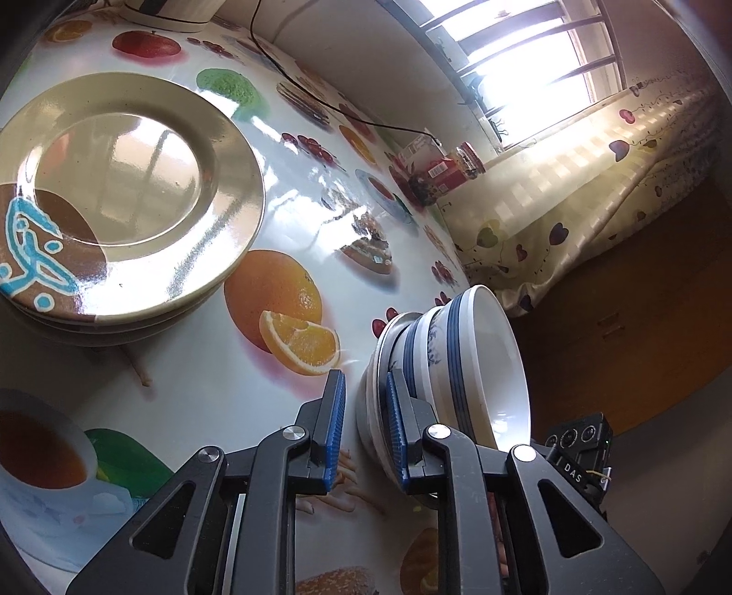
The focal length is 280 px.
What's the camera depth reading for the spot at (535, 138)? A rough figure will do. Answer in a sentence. The spot at (535, 138) is at a depth of 496 mm.
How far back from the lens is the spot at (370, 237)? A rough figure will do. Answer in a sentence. In camera coordinates, the spot at (370, 237) has a depth of 265 mm.
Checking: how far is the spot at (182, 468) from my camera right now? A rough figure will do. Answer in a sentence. The camera is separated from the spot at (182, 468) by 56 mm.
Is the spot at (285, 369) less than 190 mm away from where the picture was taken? Yes
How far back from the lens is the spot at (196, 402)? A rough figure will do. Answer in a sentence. The scene depth at the spot at (196, 402) is 95 mm.
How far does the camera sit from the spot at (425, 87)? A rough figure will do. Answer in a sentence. By my estimate, the spot at (425, 87) is 463 mm from the camera.
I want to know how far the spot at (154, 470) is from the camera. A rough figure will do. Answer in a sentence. By my estimate, the spot at (154, 470) is 68 mm from the camera.
